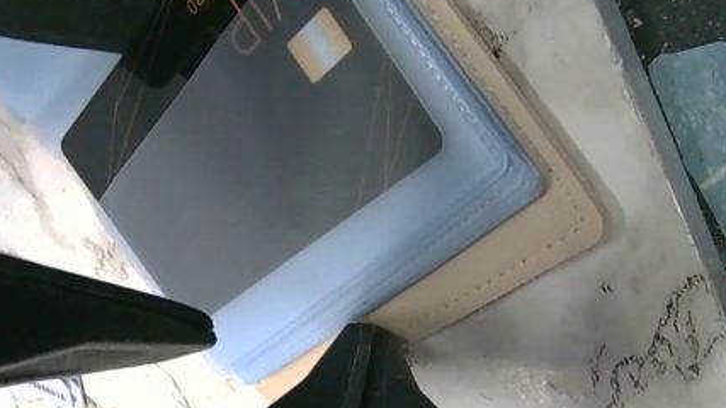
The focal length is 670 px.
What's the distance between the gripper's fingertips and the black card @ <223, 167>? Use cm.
It measures 5.0cm.
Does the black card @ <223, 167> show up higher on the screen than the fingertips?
Yes.
